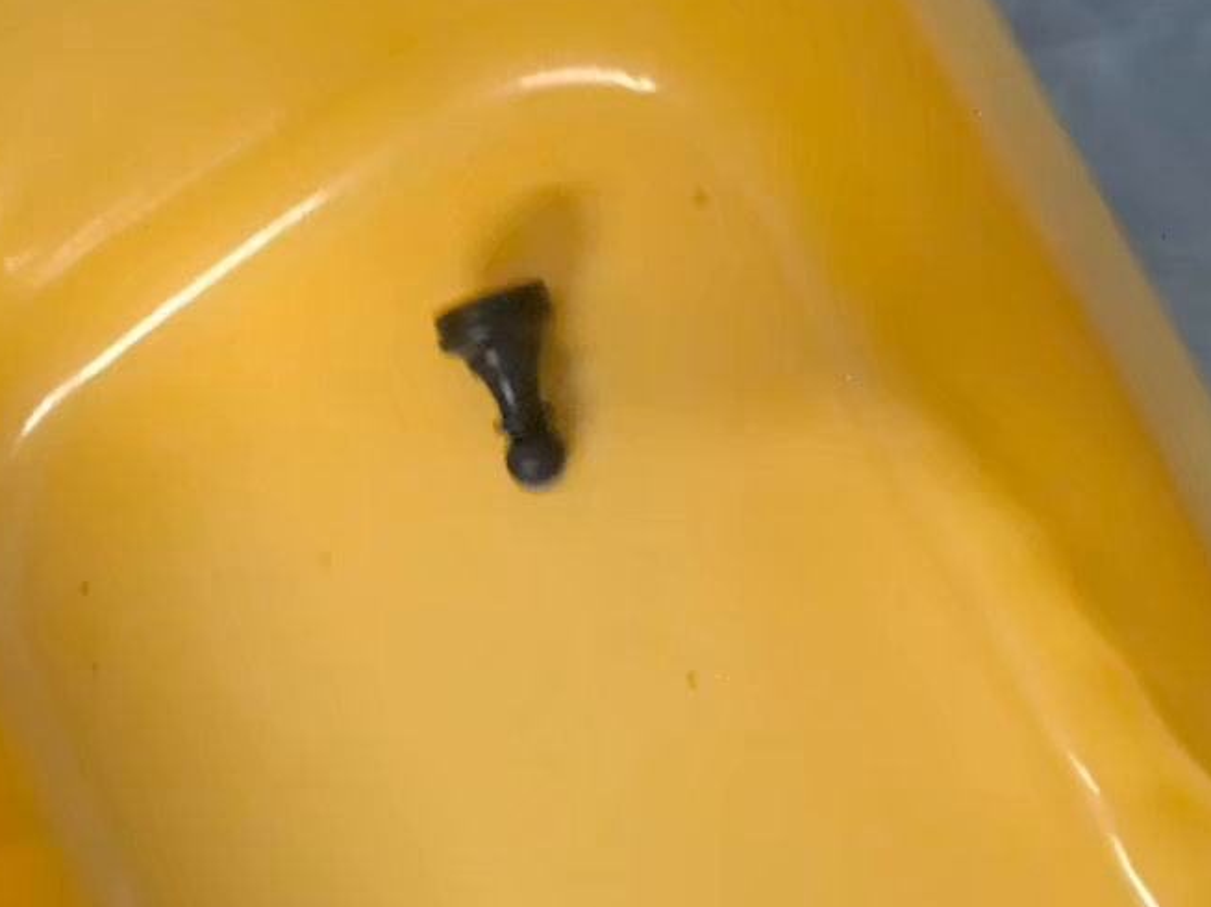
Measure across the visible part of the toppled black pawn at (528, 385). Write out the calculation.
Actual span ≈ 2.4 cm
Endpoints: (483, 293), (567, 462)
Apparent span = sqrt((567 - 483)^2 + (462 - 293)^2) = 189 px
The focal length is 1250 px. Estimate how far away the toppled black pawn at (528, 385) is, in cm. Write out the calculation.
Depth = focal length * actual span / apparent span = 1250 * 2.4 / 189 = 15.9 cm
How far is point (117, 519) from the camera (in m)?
0.187
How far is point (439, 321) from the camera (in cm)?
17.1
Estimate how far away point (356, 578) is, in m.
0.179
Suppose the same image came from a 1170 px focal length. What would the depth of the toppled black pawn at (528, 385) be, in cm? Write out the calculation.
Depth = focal length * actual span / apparent span = 1170 * 2.4 / 189 = 14.9 cm
